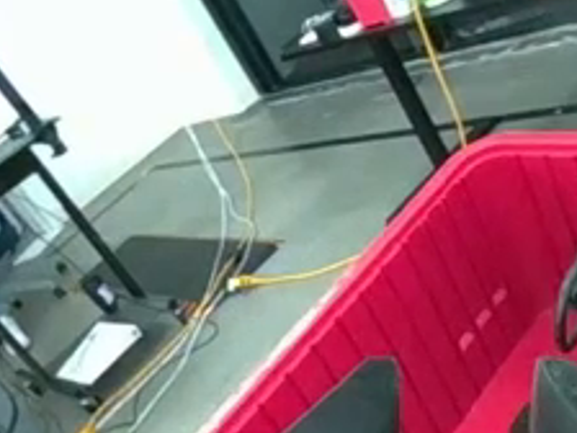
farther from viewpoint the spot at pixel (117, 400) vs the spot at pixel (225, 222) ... The spot at pixel (225, 222)
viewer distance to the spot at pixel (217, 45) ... 5.65 metres
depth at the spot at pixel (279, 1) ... 5.33 metres
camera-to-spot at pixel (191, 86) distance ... 5.53 metres
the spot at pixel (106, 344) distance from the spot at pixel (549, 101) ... 2.10 metres
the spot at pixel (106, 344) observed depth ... 3.47 metres
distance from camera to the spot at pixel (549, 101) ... 3.46 metres
